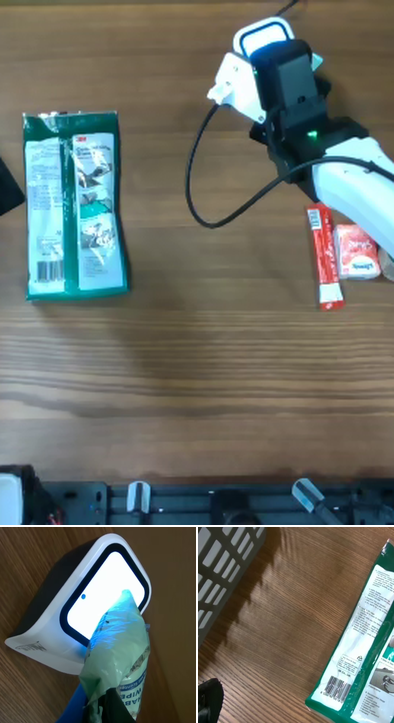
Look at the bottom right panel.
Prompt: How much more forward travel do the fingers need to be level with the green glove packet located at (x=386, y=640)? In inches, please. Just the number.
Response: 6.7

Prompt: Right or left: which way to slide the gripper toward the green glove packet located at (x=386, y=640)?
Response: right

